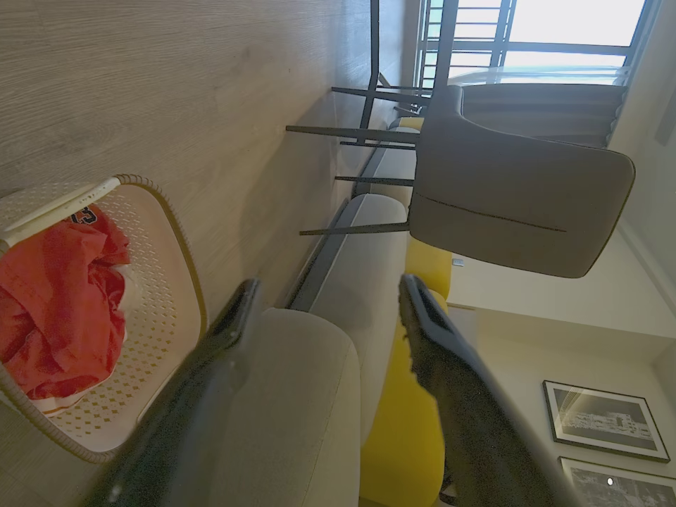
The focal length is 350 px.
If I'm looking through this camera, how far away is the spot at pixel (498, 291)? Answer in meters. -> 3.00 m
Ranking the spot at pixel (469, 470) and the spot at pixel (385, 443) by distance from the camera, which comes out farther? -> the spot at pixel (385, 443)
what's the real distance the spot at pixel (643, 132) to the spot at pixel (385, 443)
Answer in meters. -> 4.00 m
